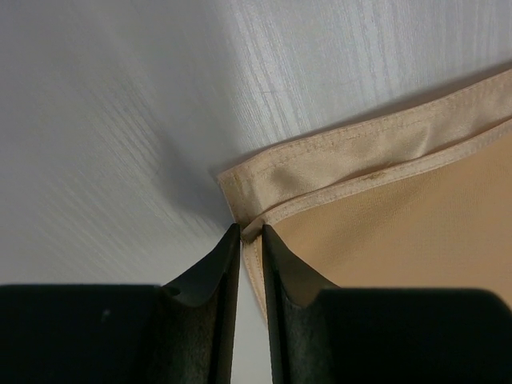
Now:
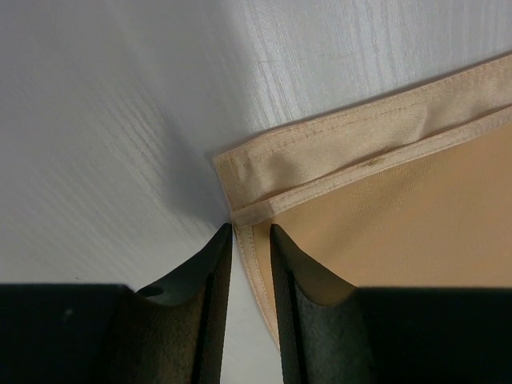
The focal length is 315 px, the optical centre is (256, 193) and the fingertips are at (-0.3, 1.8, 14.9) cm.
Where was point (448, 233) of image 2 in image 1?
[451, 239]
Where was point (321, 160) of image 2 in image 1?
[322, 173]
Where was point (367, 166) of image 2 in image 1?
[369, 180]
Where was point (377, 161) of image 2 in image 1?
[378, 175]
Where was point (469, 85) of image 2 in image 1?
[470, 101]
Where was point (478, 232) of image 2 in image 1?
[480, 237]
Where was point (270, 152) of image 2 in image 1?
[272, 167]
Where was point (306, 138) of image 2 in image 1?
[307, 152]
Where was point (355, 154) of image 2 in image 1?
[357, 167]
